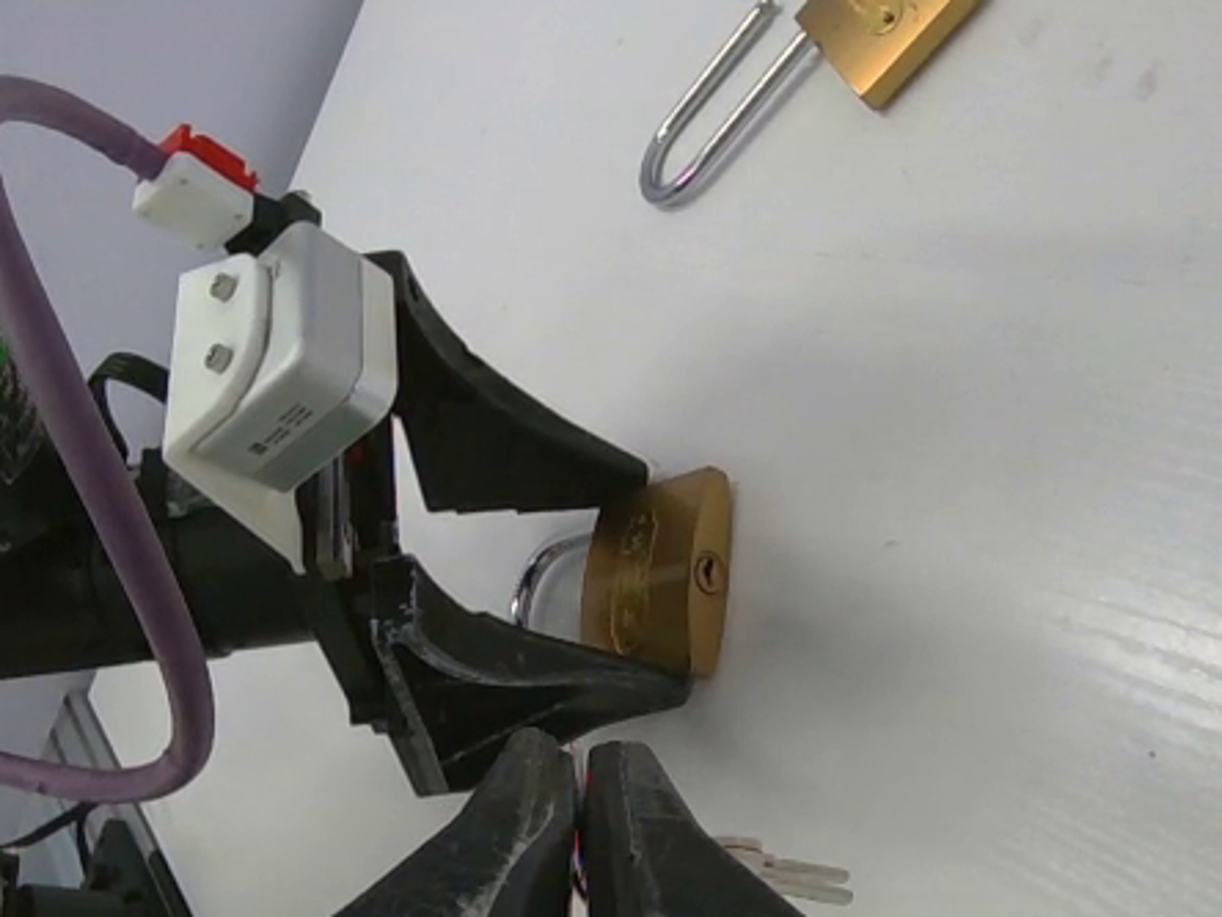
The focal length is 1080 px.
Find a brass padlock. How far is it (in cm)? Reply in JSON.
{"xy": [659, 546], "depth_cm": 34.2}
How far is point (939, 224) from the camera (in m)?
0.314
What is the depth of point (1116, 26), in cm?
28.7
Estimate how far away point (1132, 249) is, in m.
0.266
